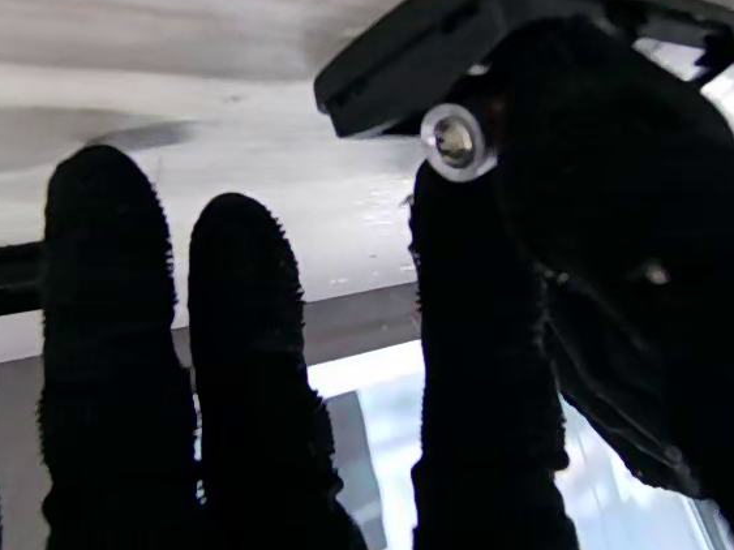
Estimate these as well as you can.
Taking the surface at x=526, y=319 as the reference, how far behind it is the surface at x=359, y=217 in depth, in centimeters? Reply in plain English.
Estimated 10.8 centimetres.
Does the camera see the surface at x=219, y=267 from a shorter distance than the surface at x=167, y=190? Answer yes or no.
Yes.
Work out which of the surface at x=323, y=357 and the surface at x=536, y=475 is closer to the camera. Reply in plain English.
The closer one is the surface at x=536, y=475.
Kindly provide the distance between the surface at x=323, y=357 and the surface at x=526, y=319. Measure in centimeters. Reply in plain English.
46.3 centimetres or so.
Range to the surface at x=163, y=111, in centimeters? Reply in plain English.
I'd say 9.6 centimetres.
